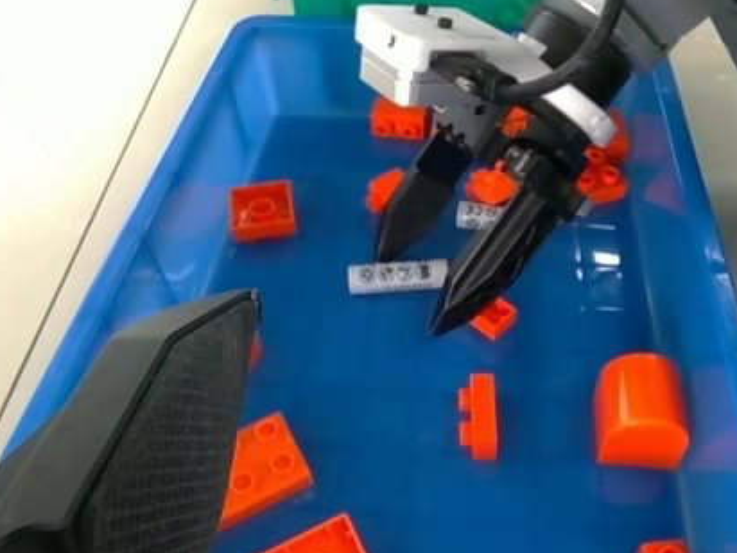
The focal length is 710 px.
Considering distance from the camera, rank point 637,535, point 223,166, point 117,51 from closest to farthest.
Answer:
1. point 637,535
2. point 223,166
3. point 117,51

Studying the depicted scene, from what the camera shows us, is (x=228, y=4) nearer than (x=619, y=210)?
No

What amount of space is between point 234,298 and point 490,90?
0.171 metres

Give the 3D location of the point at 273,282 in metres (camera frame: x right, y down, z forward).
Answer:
(-0.042, 0.003, 0.323)

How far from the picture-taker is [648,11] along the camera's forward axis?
0.814ft

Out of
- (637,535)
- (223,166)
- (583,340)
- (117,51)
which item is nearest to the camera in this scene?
(637,535)

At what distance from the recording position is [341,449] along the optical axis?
0.264 metres

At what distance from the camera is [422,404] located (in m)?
0.275

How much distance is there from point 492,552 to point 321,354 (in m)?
0.104

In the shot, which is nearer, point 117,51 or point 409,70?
point 409,70

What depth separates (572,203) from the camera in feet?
0.858

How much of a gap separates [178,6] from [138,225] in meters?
0.308

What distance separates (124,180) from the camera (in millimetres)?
382

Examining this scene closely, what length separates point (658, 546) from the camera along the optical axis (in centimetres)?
22.1

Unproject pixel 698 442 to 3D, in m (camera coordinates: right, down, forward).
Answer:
(0.111, 0.056, 0.228)

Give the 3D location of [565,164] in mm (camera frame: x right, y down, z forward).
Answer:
(74, -42, 259)

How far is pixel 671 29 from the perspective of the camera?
0.256m

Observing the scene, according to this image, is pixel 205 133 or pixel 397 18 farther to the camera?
pixel 205 133

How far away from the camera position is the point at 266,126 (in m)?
0.399

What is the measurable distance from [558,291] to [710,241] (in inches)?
2.95

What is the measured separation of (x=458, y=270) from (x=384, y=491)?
8.7cm

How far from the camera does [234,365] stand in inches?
3.71

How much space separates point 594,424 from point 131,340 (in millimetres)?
219
